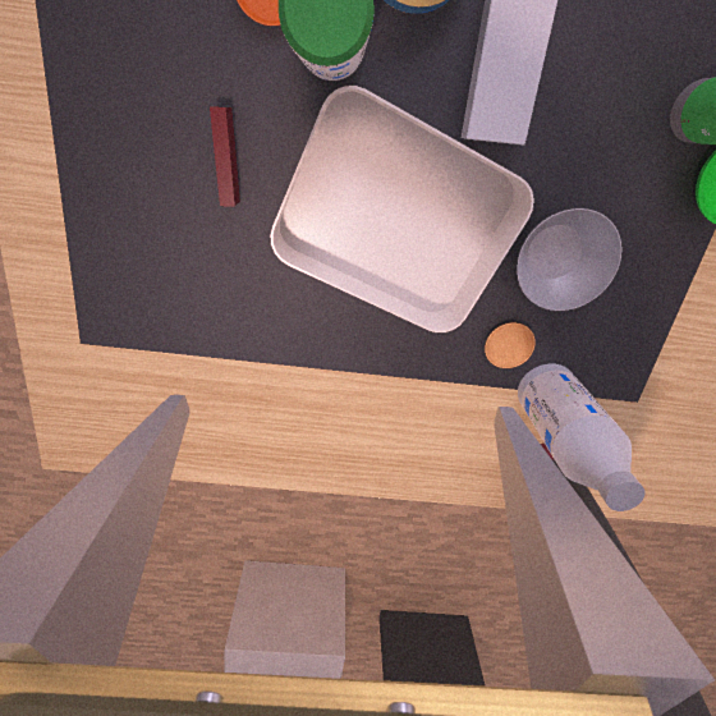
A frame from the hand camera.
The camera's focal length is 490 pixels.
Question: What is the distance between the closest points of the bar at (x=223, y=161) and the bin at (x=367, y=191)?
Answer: 3.7 cm

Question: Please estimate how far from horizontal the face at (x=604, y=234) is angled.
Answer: 61 degrees

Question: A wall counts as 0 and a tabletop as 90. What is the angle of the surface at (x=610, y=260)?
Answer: 25 degrees

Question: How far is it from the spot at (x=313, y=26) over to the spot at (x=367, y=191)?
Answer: 17.2 cm

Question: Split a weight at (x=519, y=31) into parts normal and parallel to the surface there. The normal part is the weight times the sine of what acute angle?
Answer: 90 degrees

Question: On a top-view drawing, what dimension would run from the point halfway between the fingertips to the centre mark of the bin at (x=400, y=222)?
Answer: 4.8 cm

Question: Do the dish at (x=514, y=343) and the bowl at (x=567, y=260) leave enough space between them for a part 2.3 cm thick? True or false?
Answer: true

